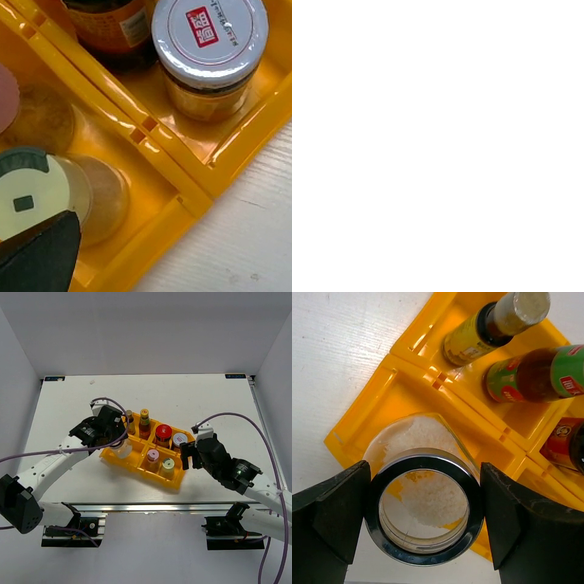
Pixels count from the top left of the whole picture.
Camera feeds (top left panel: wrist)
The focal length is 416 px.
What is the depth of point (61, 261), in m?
0.133
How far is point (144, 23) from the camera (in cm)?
24.5
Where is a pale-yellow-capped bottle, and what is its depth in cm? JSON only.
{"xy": [26, 197], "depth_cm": 19.7}
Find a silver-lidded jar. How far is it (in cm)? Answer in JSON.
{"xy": [208, 27], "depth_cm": 21.5}
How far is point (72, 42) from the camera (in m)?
0.235
